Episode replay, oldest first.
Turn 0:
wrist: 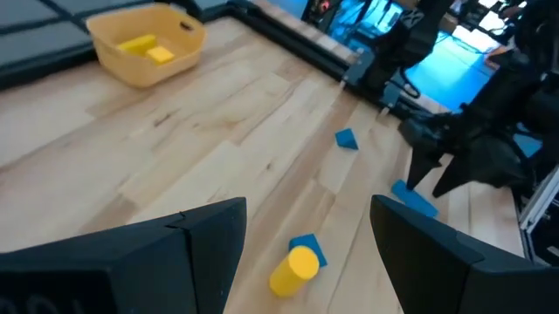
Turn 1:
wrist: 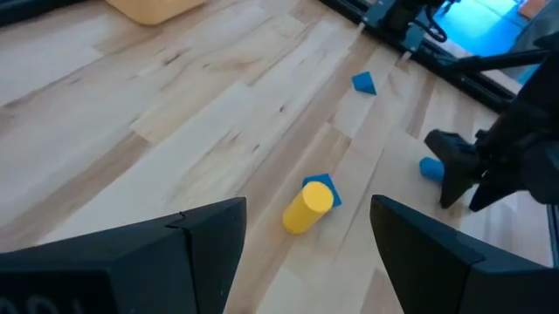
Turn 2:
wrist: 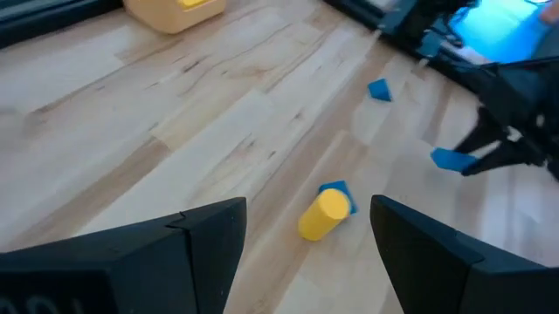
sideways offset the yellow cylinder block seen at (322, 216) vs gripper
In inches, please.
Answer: 1.0 right
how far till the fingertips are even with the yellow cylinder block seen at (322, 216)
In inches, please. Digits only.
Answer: 4.9
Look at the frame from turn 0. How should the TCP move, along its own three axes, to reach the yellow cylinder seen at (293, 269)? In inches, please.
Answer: 0.0 left, then 4.8 down, then 4.2 forward
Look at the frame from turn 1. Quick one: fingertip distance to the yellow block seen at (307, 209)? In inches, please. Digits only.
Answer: 5.6
